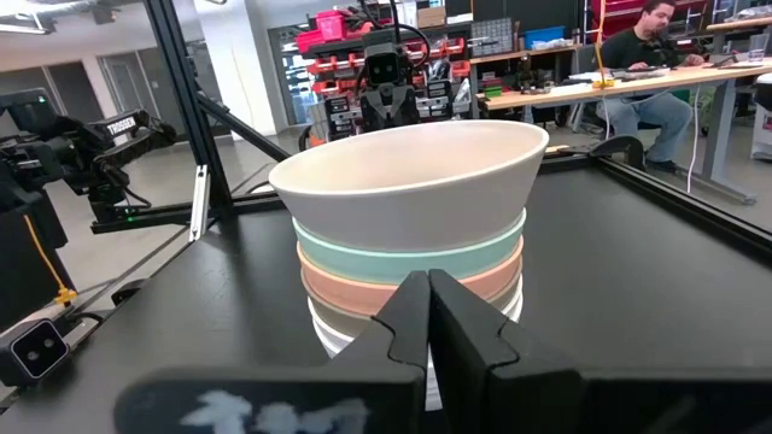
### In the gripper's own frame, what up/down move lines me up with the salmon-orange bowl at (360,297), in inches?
2.4 in down.

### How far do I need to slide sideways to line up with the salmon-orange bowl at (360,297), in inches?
1.0 in left.

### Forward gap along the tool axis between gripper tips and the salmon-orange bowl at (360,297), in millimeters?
Approx. 90 mm.

